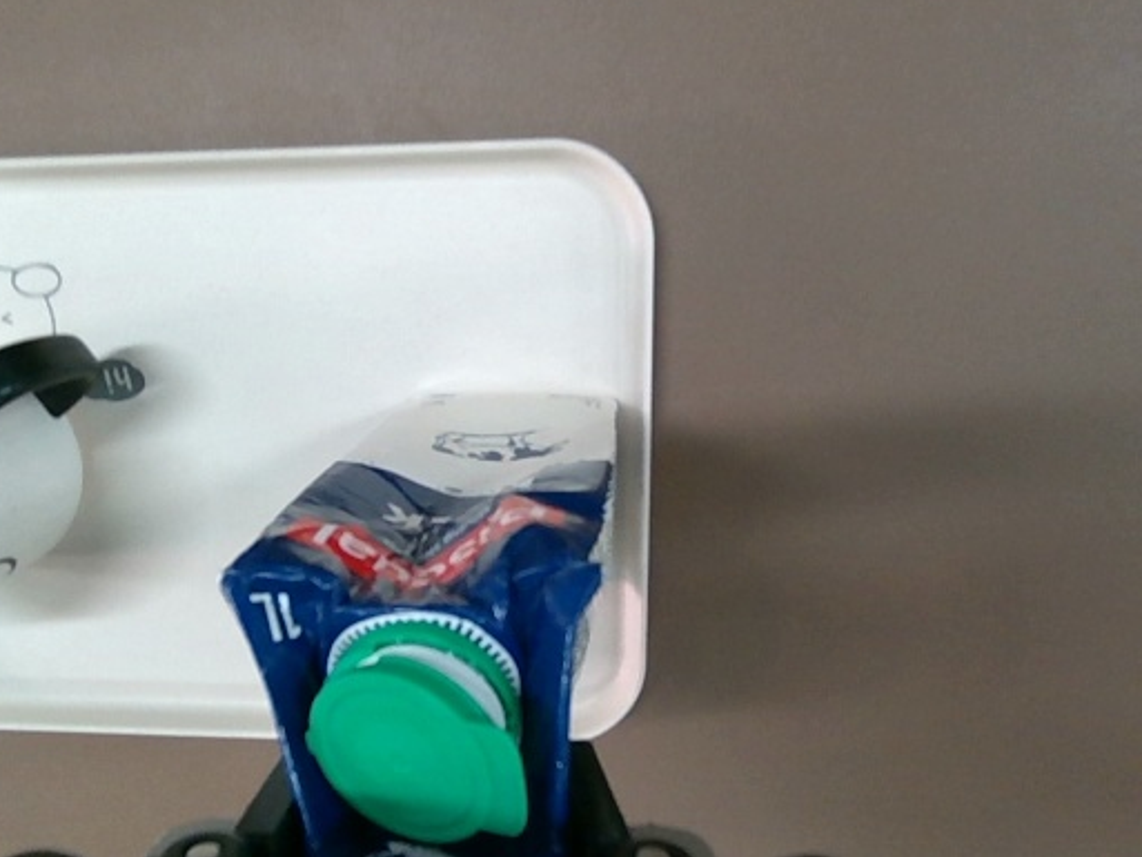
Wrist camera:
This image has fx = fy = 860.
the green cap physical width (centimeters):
3.0
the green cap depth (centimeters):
11.4
